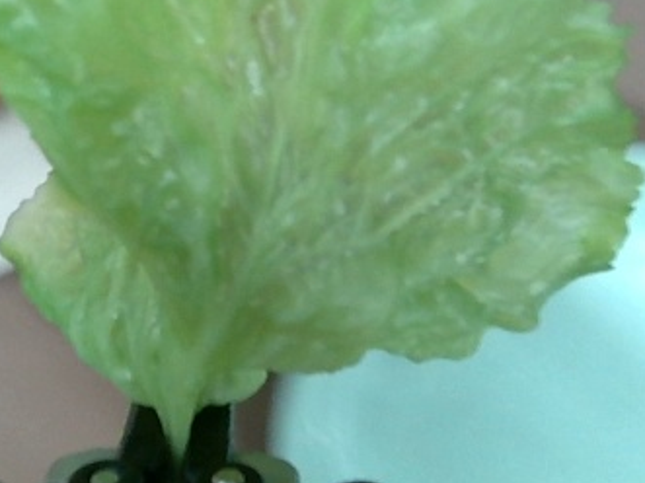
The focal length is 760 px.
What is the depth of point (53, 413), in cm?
26.8
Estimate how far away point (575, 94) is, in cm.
12.2
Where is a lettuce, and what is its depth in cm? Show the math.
Pixel: (332, 123)
Opposite edges: (36, 139), (623, 54)
Size in pixels = √((623 − 36)² + (139 − 54)²) = 593 px
Actual size ≈ 9.3 cm
Distance from the camera = focal length × actual size / size in pixels = 760 × 9.3 / 593 = 11.9 cm
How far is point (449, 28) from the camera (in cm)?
11.3
